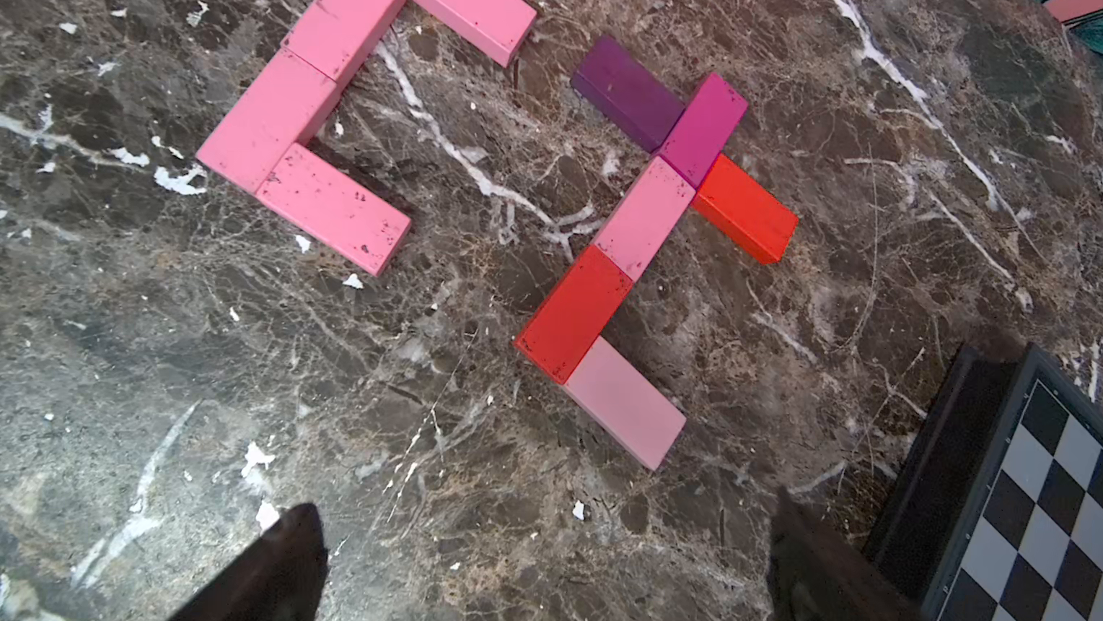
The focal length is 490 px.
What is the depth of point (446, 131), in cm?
25.1
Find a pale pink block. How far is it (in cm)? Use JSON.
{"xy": [604, 385], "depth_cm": 23.7}
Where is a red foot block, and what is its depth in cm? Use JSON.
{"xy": [561, 331], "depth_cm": 23.7}
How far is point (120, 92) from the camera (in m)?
0.217
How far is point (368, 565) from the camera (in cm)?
21.4
